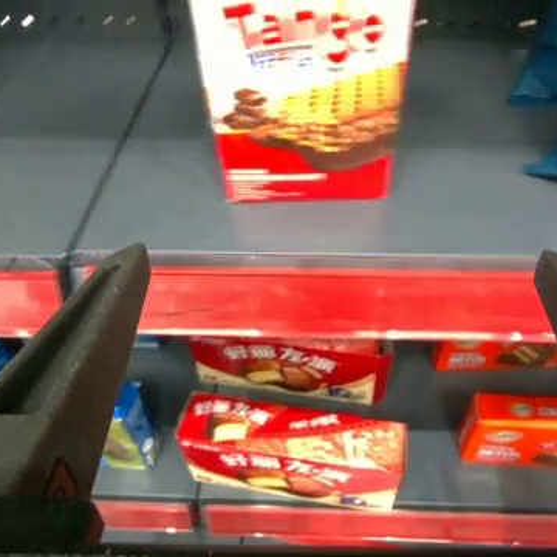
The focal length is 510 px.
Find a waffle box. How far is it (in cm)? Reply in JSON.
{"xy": [324, 457], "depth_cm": 49.6}
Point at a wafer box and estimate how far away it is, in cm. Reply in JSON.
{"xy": [523, 430], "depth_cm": 53.2}
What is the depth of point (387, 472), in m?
0.488
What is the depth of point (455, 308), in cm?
27.2
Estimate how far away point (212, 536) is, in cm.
59.1
